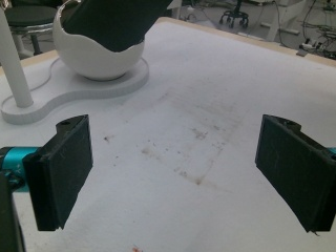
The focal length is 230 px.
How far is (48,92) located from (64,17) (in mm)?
106

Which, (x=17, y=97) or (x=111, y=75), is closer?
(x=17, y=97)

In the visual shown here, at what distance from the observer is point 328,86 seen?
45.4cm

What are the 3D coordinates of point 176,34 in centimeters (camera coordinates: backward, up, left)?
(-62.7, 25.2, -2.4)

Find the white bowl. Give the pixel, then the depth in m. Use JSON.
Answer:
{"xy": [94, 58], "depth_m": 0.308}

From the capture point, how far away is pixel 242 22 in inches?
130.74

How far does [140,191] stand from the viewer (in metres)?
0.222

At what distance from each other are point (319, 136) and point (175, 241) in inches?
10.14

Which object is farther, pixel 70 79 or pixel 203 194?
pixel 70 79

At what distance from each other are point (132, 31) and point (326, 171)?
308 mm

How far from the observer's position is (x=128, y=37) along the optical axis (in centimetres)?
32.6

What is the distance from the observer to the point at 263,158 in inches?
4.35

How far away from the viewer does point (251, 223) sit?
0.687ft

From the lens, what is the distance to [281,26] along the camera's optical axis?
9.953 ft

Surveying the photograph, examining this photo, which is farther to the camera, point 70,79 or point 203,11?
point 203,11

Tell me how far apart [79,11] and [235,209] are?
305 millimetres

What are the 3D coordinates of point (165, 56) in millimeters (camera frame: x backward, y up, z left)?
(-496, 152, 6)

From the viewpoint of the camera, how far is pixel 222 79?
0.432 metres
